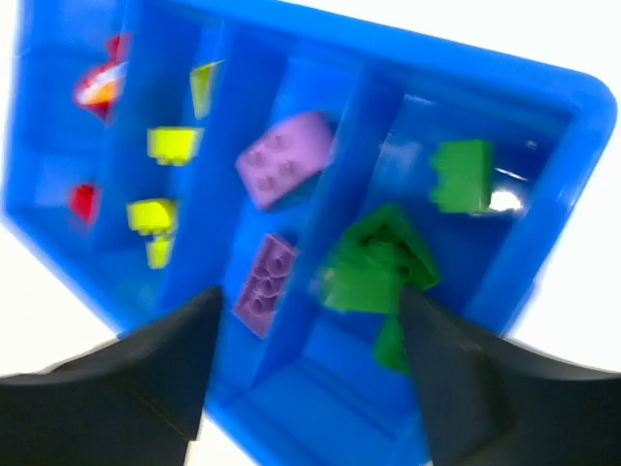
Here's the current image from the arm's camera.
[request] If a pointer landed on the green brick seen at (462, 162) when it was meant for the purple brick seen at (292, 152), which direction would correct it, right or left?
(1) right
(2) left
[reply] (2) left
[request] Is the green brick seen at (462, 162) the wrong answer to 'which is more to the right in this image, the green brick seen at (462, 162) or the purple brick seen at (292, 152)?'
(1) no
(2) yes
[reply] (1) no
